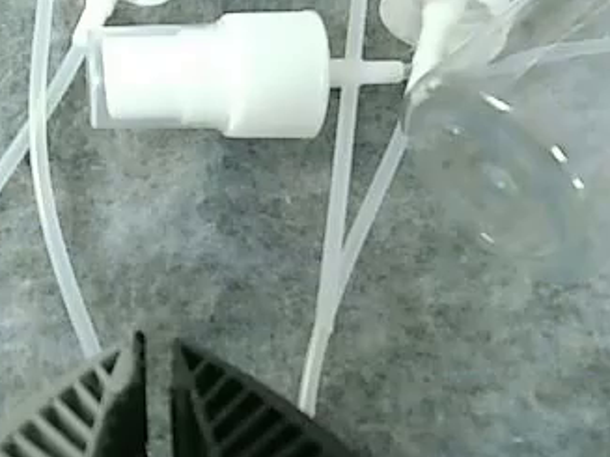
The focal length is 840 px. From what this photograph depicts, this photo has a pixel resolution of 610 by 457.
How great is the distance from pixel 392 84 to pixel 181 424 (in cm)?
7.4

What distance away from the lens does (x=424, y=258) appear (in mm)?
147

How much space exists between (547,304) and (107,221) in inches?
3.02

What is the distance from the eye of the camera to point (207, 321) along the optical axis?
141mm

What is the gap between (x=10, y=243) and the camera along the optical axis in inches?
5.62

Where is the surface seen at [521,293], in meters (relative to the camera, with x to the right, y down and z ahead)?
(0.037, 0.011, 0.146)

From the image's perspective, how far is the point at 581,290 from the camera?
0.483 ft

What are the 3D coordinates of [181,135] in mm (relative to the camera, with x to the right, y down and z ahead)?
(-22, -17, 150)

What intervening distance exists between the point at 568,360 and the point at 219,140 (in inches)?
2.77

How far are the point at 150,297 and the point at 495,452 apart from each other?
0.063 metres

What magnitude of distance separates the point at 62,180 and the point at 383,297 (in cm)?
6.0

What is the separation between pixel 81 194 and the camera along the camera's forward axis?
0.479ft

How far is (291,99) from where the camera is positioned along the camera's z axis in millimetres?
136

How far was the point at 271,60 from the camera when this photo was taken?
5.28 inches

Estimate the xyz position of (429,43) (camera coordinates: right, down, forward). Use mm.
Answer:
(21, -32, 149)

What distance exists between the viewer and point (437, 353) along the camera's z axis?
5.61 inches

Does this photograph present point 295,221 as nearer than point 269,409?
No

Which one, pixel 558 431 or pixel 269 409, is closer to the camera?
pixel 269 409

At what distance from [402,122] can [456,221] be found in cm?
2.0

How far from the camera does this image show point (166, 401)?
0.451 feet
